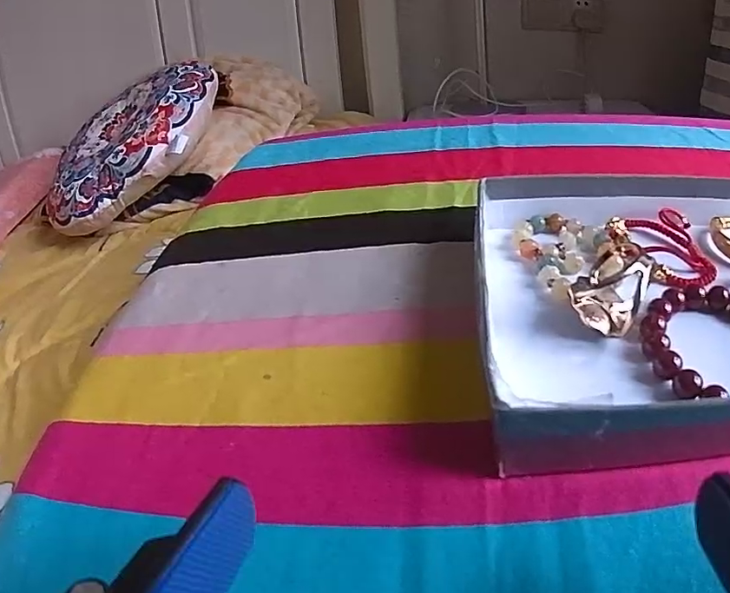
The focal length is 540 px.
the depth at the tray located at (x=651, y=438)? 13.9 centimeters
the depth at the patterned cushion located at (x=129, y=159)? 72.9 centimeters
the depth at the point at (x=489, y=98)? 98.8 centimeters
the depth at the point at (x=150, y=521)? 16.8 centimeters
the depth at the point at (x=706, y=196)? 25.4 centimeters
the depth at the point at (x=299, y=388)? 21.2 centimeters
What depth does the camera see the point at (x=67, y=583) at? 14.8 centimeters
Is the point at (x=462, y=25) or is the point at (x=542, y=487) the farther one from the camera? the point at (x=462, y=25)
